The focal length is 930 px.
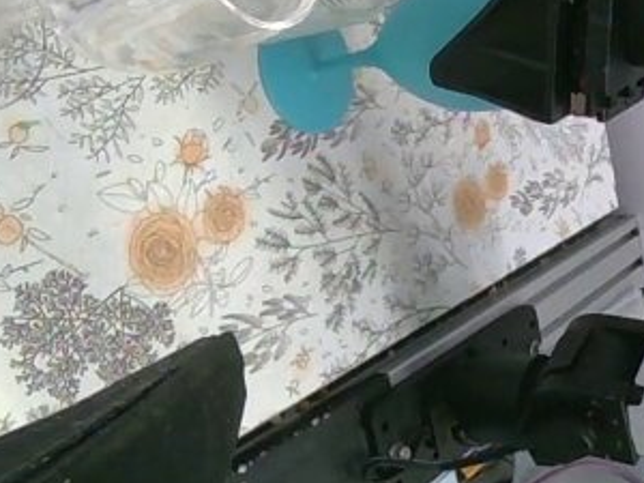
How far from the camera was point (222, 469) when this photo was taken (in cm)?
14.6

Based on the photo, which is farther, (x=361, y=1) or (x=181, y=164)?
(x=181, y=164)

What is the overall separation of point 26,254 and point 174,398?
32.9 centimetres

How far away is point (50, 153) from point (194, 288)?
98 millimetres

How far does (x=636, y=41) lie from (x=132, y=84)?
0.246 m

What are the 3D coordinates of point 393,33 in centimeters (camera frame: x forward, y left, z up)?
(46.0, -3.7, 10.3)

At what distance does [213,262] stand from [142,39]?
0.654 feet

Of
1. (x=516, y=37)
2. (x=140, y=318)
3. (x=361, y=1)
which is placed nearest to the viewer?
(x=516, y=37)

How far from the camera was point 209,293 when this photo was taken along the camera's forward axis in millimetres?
503

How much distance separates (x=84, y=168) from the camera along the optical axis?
457 millimetres

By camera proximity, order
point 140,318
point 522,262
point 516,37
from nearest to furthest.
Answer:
point 516,37 → point 140,318 → point 522,262

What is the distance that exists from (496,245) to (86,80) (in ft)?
1.118

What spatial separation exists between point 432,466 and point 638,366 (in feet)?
0.498

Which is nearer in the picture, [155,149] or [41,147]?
[41,147]

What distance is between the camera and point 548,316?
73.8cm

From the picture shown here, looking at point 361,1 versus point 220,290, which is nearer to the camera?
point 361,1

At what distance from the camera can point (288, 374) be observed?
539mm

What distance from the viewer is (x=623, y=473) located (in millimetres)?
785

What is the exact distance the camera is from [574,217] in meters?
0.778

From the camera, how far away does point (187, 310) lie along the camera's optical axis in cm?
49.2

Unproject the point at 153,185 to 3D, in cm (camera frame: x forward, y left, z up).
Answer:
(48.2, 7.9, 2.8)

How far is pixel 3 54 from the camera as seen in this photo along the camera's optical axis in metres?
0.430

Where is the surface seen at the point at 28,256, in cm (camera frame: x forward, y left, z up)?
(43.5, 12.3, -0.6)
